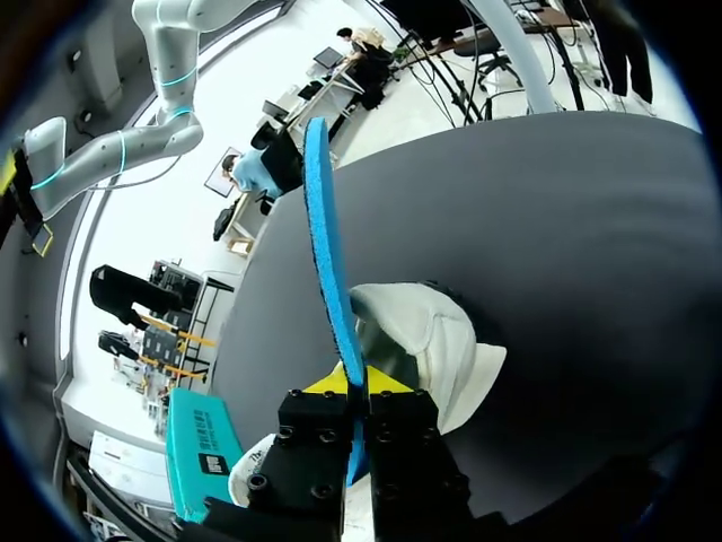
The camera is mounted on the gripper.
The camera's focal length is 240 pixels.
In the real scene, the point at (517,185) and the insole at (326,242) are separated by 22.6 cm, point to point.
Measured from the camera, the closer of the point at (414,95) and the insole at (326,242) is the insole at (326,242).
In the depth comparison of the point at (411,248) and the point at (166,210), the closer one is the point at (411,248).
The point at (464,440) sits 14.2 cm from the camera.
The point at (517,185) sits 19.2 cm from the camera.
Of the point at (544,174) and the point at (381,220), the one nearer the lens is the point at (544,174).
